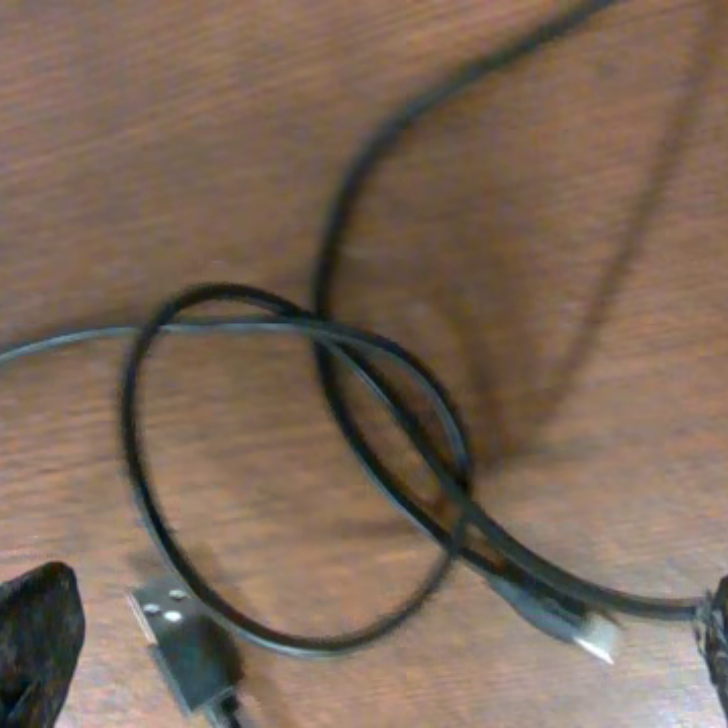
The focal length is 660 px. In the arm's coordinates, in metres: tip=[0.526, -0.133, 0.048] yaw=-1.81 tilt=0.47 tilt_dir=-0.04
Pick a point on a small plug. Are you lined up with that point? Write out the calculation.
Small plug: pixel (557, 613)
Where the gripper would land: (424, 529)
Offset right in the image ≈ 0.029 m
Offset up in the image ≈ -0.017 m
Image right, in the arm's axes = (cos(yaw), sin(yaw)) = (cos(-1.81), sin(-1.81)) = (-0.237, -0.972)
Image up, in the arm's axes = (-sin(yaw), cos(yaw)) = (0.972, -0.237)
Move = offset right × image right + offset up × image up = 0.029 × (-0.237, -0.972) + (-0.017) × (0.972, -0.237) = (-0.023, -0.024) m
New position = tip + move = (0.526, -0.133) + (-0.023, -0.024) = (0.503, -0.157) m
Length of the move = √((-0.023)² + (-0.024)²) = 0.033 m
Lined up (within 0.02 m)? 0.033 ≥ 0.02, so no
